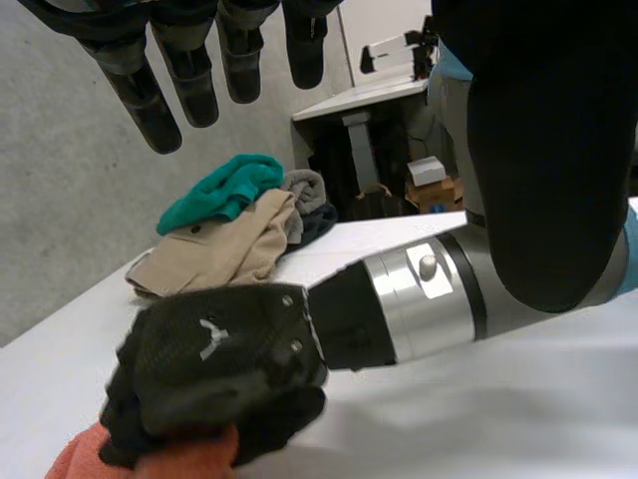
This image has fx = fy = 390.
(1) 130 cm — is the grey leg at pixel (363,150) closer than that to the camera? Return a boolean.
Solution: false
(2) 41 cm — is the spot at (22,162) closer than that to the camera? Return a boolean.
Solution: false
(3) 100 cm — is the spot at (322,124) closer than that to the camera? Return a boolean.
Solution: false
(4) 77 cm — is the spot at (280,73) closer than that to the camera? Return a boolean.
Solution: false
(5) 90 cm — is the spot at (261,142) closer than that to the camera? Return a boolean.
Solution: false
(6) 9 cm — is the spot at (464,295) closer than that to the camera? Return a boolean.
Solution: false
